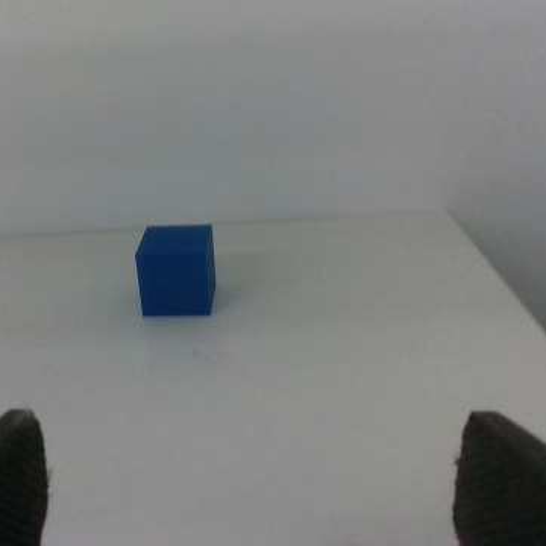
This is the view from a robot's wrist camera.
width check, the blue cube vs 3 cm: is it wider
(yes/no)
Yes.
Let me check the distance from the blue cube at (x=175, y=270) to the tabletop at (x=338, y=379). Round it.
14 cm.
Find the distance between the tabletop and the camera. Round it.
41 cm.
